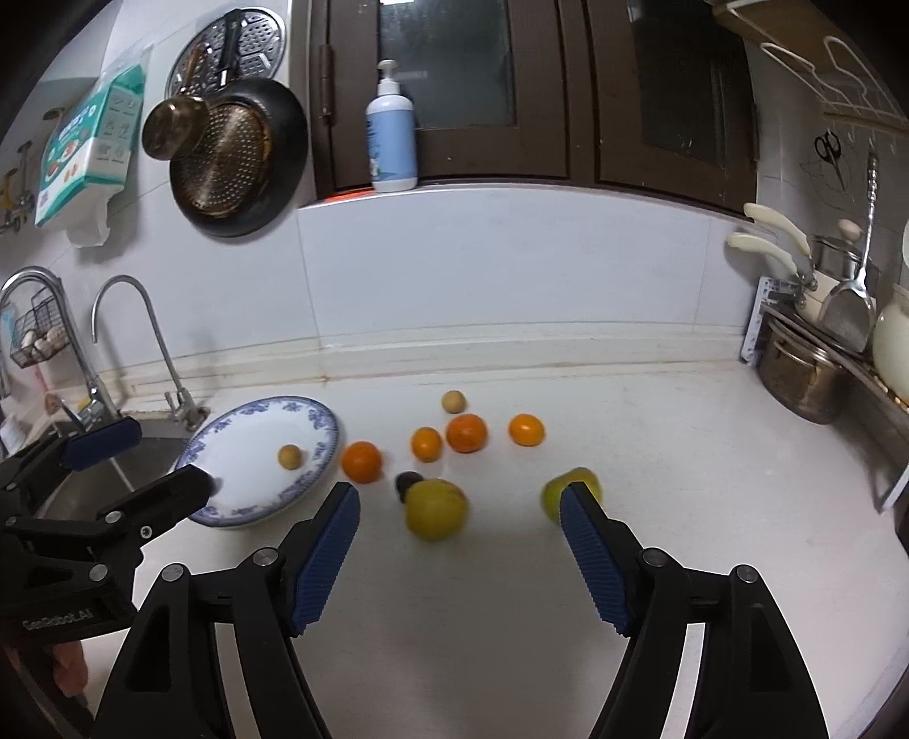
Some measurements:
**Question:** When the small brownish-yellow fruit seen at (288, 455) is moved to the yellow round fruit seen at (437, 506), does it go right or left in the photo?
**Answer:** right

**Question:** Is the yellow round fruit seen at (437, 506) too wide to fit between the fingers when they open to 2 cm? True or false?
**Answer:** true

